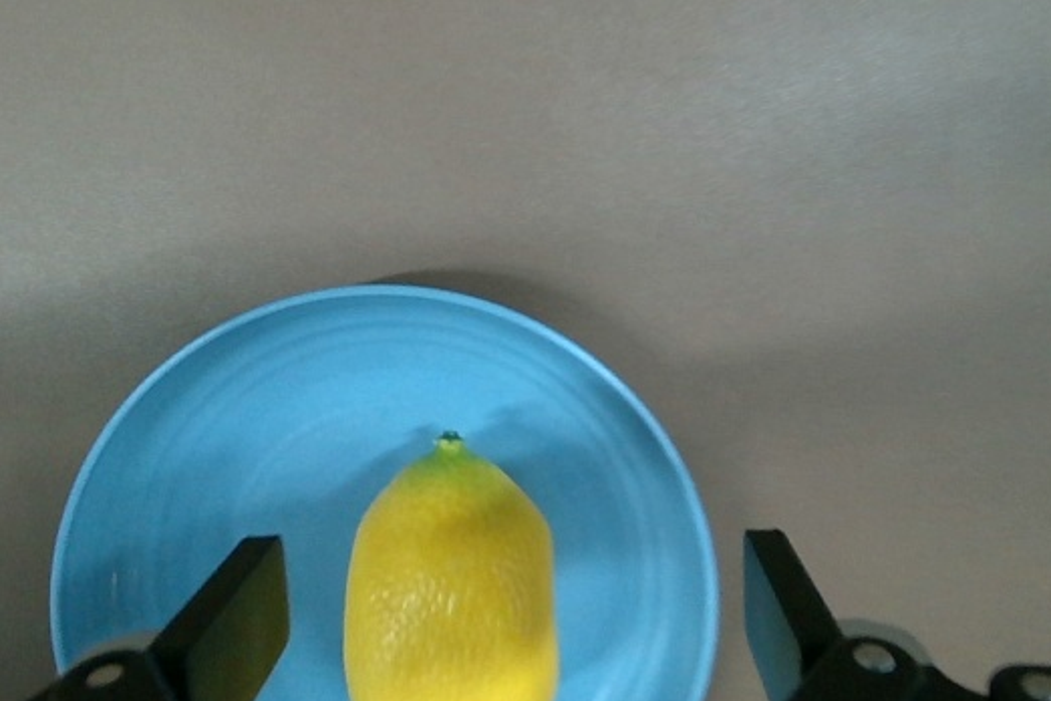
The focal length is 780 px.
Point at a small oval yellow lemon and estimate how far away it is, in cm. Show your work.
Pixel: (449, 599)
Edge pixels: (347, 586), (554, 586)
Apparent size = 554 - 347 = 207 px
Real size: about 5.7 cm
Distance from the camera = focal length * real size / apparent size = 780 * 5.7 / 207 = 21.5 cm
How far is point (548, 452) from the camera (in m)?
0.249
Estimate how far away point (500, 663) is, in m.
0.200
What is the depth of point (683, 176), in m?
0.251
